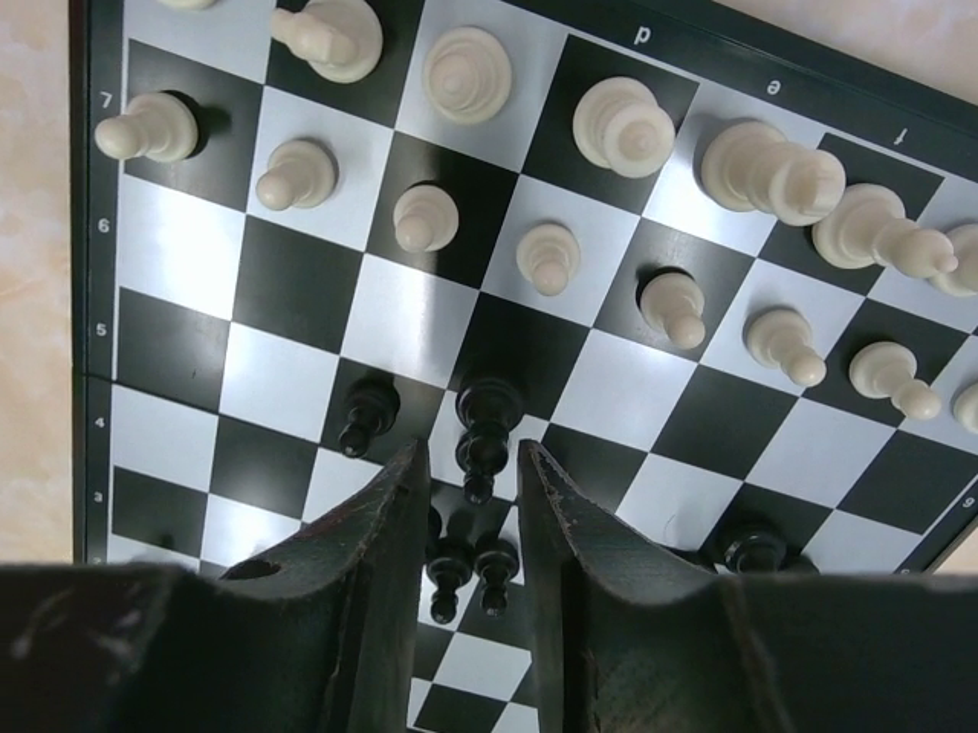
Q1. From which side of the photo should a sideways-moving cover start so that the small cream pawn @ 674,301 stays visible longer than the white pawn @ 884,367, right or left? Return JSON.
A1. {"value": "right"}

Q2. Swinging the camera right or left: which one points it more away from the board @ 233,316? Return JSON.
A2. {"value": "right"}

Q3. Copying the photo's arrangement of the white pawn @ 884,367 and the small cream pawn @ 674,301 onto a shelf, which side would the small cream pawn @ 674,301 occupy, left or right? Return JSON.
A3. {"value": "left"}

